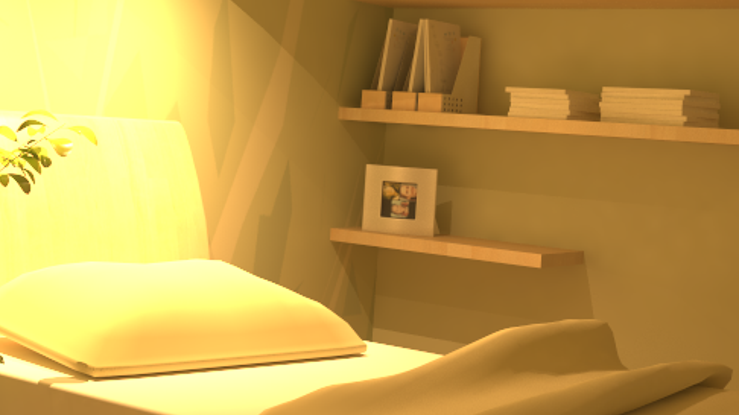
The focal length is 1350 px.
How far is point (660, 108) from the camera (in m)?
3.92
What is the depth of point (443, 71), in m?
4.36
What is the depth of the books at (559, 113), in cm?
413.9
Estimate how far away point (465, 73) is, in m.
4.33
